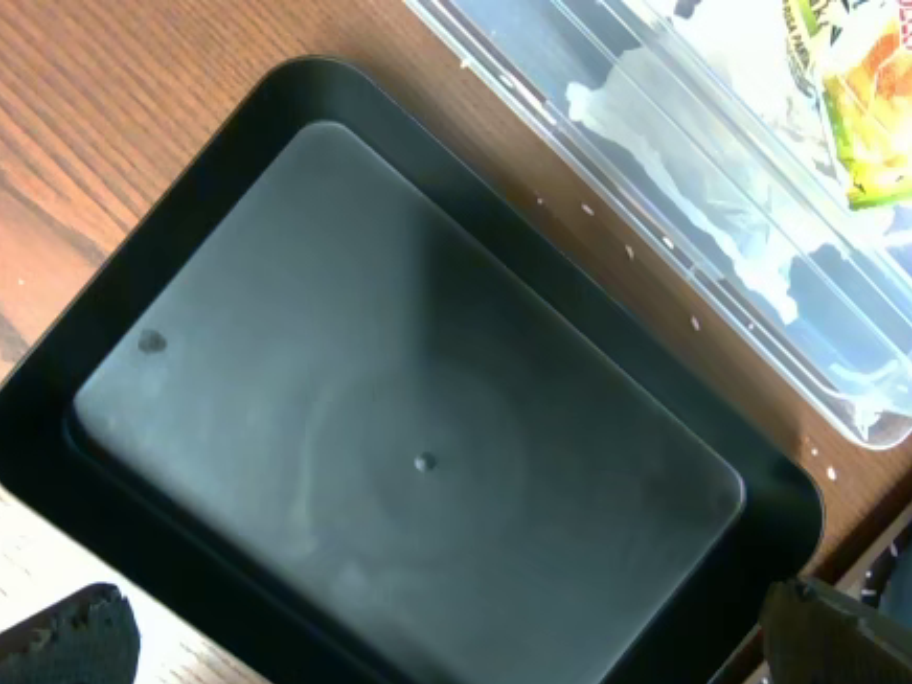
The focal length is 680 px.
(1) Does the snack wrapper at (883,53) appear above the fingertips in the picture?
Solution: yes
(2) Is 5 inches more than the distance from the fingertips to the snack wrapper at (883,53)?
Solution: no
